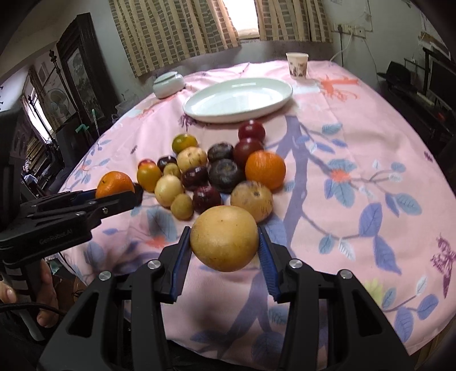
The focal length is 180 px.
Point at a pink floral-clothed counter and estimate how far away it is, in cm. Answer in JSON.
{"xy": [356, 137], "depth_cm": 21.5}
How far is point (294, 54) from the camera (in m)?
0.418
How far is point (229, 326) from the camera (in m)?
0.097
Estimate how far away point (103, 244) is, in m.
0.173
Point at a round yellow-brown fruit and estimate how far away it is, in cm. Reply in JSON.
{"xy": [224, 238], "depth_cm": 9.4}
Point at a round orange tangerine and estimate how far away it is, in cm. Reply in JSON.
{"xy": [113, 182], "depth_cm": 14.4}
